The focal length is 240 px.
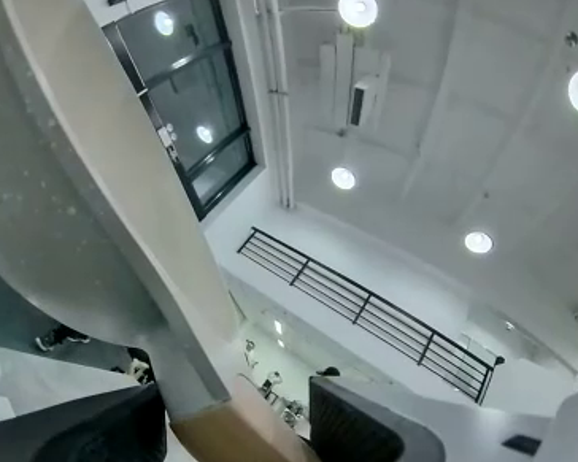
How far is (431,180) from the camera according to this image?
4414mm

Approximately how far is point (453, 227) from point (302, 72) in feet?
13.584

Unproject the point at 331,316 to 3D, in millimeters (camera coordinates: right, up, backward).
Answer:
(828, -1590, -4369)

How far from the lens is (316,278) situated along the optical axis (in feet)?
15.835

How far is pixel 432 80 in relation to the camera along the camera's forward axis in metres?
3.330

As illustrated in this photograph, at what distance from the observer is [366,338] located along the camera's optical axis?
162.68 inches

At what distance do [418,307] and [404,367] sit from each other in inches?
47.58

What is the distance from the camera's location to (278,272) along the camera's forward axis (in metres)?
4.909

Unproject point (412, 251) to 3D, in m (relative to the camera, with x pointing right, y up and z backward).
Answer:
(2.672, -0.392, -5.087)

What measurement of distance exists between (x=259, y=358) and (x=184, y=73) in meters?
7.536

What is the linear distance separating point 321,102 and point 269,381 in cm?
747.7

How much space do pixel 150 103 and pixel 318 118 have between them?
125.62 inches

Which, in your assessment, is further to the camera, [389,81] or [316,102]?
[316,102]

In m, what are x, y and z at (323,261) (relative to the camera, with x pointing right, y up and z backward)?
(0.724, -0.624, -5.069)

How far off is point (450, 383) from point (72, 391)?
17.677 ft

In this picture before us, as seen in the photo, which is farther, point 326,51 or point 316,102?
point 316,102

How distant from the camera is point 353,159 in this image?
5.027 m

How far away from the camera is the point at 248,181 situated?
15.468 ft

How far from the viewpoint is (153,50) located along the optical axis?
2262 millimetres

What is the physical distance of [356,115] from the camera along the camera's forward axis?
336.2 cm

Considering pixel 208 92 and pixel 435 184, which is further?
pixel 435 184
